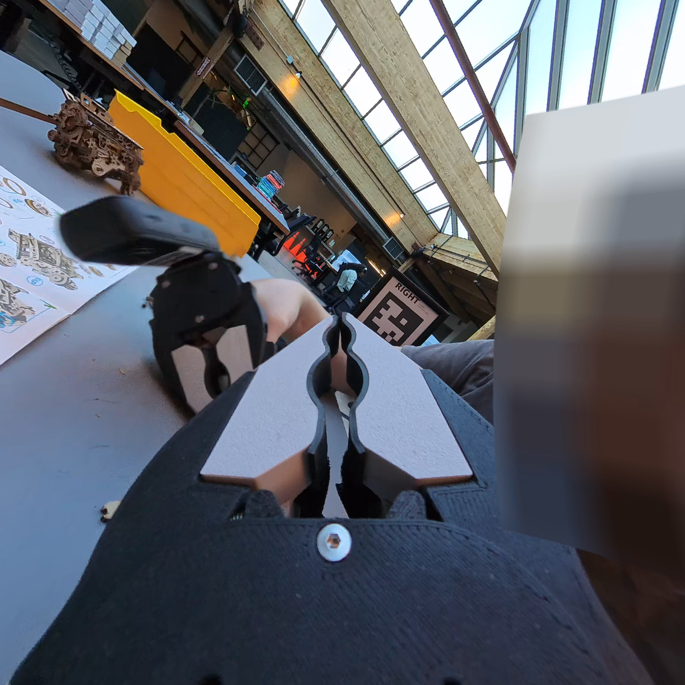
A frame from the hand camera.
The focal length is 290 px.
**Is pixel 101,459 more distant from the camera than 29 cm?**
No

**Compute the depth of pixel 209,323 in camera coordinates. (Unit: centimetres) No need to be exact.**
Somewhere near 22 cm.

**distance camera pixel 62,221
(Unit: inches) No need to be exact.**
It's about 6 in away.

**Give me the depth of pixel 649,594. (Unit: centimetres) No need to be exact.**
Close to 24 cm.

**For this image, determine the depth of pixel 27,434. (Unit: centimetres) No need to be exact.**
14 cm or so.

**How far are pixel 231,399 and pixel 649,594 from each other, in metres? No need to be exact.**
Around 0.38 m, point to point.

